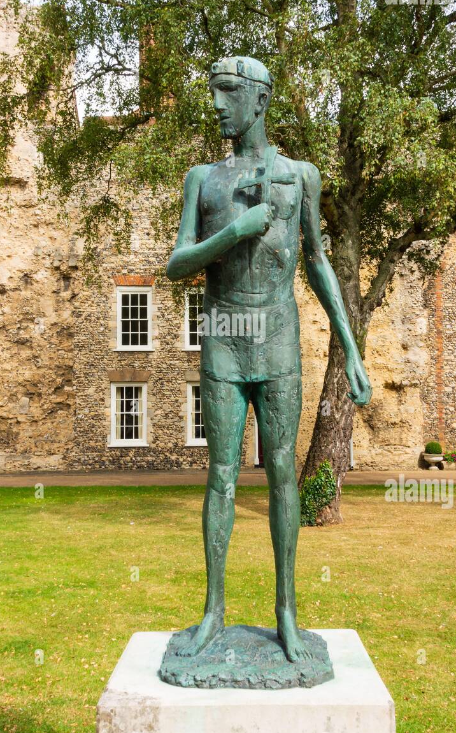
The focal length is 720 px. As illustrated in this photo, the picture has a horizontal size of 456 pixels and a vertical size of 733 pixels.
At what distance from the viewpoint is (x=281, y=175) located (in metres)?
3.31

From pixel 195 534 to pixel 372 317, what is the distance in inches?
493

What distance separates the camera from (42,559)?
349 inches

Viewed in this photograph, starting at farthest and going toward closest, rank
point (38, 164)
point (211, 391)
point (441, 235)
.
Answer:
point (38, 164)
point (441, 235)
point (211, 391)

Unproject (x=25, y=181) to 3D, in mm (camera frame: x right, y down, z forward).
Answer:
(-5924, -5387, 21088)

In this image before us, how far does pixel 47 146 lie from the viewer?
1236cm

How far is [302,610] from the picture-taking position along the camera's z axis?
21.8 ft

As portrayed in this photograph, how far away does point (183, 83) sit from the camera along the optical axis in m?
10.3

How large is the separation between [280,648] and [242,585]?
4370mm

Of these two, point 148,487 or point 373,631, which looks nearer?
point 373,631

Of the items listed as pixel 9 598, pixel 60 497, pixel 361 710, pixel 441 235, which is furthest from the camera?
pixel 60 497

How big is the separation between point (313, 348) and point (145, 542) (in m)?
11.7

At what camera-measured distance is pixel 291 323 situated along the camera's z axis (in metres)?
3.44

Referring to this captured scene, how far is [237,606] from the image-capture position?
669 cm

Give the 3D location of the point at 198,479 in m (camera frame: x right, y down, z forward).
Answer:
(-0.74, 2.83, 18.17)

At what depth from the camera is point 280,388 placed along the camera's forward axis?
340cm

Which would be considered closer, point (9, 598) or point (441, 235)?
point (9, 598)

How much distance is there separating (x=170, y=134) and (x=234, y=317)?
286 inches

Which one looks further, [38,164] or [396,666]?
[38,164]

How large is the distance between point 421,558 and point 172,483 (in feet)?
30.2

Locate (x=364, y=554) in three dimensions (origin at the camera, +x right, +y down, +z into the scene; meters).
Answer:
(1.73, 2.37, 9.19)

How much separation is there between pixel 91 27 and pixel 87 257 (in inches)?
154

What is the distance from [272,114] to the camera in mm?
9464
